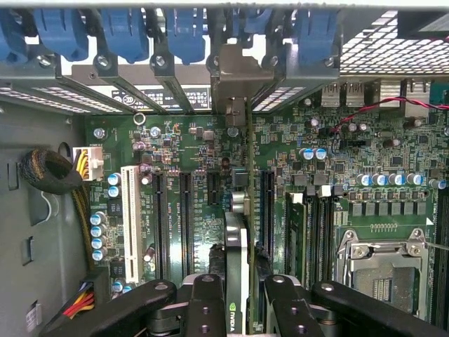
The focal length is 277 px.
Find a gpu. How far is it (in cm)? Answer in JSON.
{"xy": [238, 253], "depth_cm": 13.7}
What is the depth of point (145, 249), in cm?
21.2
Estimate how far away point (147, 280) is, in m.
0.215
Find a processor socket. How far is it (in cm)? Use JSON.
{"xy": [383, 271], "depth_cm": 22.0}
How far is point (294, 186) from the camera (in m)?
0.214
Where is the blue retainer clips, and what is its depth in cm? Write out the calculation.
Position in the image: (175, 32)
Opposite edges: (167, 37), (202, 34)
Size in the image = √((202 - 167)² + (37 - 34)²) = 35 px
Real size ≈ 1.1 cm
Depth = focal length · real size / size in the image = 277 · 1.1 / 35 = 8.7 cm
